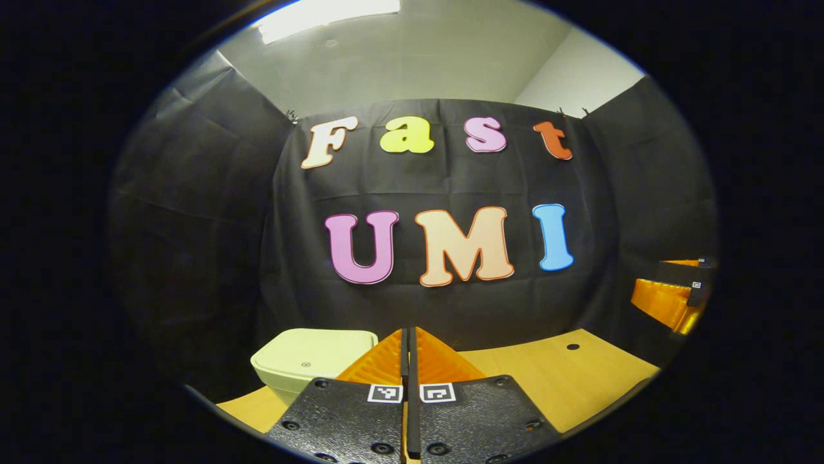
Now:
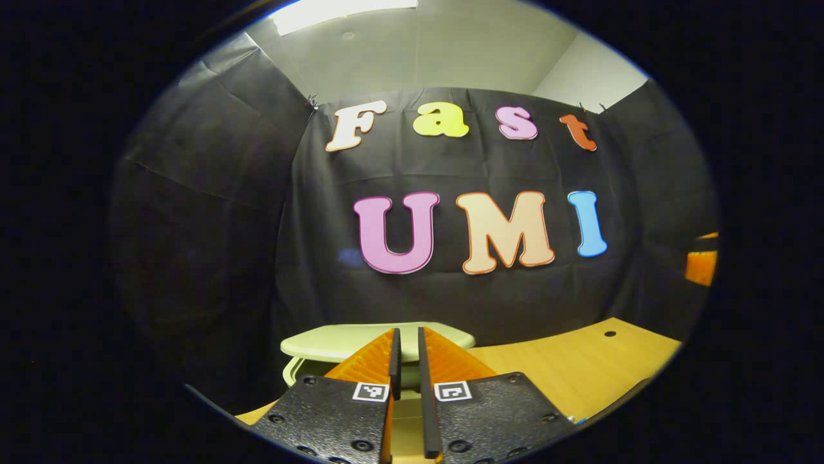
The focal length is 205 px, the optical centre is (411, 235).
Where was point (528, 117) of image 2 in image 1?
[498, 128]
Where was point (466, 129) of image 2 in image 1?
[431, 144]
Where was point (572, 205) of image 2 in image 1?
[537, 218]
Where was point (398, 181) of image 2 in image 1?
[363, 199]
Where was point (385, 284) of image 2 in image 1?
[353, 293]
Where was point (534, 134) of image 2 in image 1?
[502, 146]
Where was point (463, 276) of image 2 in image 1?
[422, 288]
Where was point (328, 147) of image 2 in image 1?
[303, 164]
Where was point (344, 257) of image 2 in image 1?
[319, 268]
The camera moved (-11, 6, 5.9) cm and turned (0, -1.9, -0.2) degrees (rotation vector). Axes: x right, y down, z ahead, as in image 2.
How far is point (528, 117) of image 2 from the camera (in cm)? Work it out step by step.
Match in image 1: (498, 128)
Lens distortion: too large to triangulate
Depth ≈ 66.4 cm
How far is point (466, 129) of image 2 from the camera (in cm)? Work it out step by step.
Match in image 1: (431, 144)
Lens distortion: too large to triangulate
Depth ≈ 70.6 cm
